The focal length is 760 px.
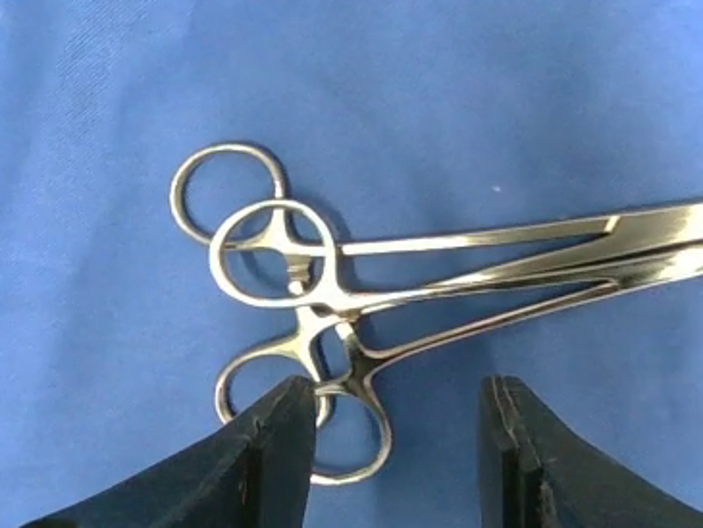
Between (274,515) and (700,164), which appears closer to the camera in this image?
(274,515)

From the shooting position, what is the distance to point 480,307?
0.157 meters

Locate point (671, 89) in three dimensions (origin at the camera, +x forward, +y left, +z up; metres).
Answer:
(0.139, -0.061, 0.033)

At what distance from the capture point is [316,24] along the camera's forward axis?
0.163 metres

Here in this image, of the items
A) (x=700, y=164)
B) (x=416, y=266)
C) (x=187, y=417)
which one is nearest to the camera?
(x=700, y=164)

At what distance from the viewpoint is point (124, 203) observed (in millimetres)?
185

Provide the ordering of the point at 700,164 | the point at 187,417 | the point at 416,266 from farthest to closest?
the point at 187,417
the point at 416,266
the point at 700,164

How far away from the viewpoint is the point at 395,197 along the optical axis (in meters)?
0.162

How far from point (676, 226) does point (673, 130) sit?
18mm

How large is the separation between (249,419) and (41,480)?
0.369 feet

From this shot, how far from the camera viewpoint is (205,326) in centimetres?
18.1

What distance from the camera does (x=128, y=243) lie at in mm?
185

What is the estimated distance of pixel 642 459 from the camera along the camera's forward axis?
14.8 cm

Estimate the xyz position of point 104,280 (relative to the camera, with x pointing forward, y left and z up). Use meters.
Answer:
(0.189, 0.059, -0.004)

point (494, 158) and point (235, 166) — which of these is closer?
point (494, 158)

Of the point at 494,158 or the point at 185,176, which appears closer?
the point at 494,158

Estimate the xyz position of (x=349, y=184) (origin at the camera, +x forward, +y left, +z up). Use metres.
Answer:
(0.165, 0.000, 0.017)

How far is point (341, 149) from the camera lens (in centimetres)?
16.4

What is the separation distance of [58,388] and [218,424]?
4.5 cm

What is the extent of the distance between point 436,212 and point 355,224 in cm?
1.8

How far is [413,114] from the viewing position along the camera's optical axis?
0.158 meters

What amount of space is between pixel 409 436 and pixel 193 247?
0.066m

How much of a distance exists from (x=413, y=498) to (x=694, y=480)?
0.199 ft
